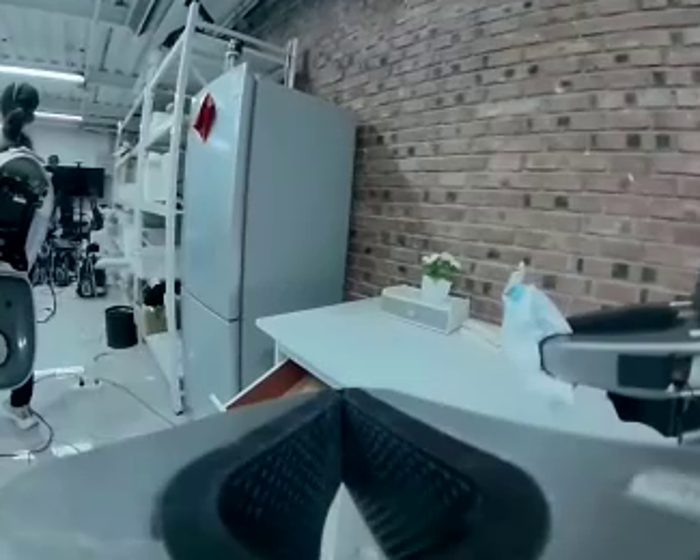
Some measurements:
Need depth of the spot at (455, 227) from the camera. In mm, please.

1063 mm.

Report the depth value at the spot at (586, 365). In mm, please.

169 mm, roughly.

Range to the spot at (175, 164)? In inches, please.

48.2 in, roughly.

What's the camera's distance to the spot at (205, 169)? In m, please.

The spot at (205, 169) sits about 1.062 m away.

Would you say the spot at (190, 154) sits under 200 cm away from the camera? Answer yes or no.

Yes.

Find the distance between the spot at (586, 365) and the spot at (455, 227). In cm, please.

Approximately 94.8 cm.

